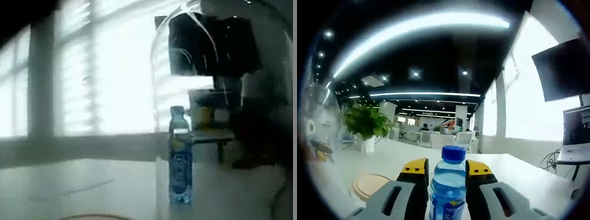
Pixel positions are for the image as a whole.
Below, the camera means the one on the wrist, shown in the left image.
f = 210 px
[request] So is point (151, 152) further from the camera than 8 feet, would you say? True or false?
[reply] False
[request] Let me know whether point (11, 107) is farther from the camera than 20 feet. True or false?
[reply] False
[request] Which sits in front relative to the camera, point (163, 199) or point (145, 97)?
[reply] Point (163, 199)
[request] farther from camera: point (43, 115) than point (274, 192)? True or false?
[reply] True
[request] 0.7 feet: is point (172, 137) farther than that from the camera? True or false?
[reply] True
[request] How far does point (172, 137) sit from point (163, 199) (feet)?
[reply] ~0.5 feet
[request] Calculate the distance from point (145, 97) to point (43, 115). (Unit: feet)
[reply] ~4.7 feet
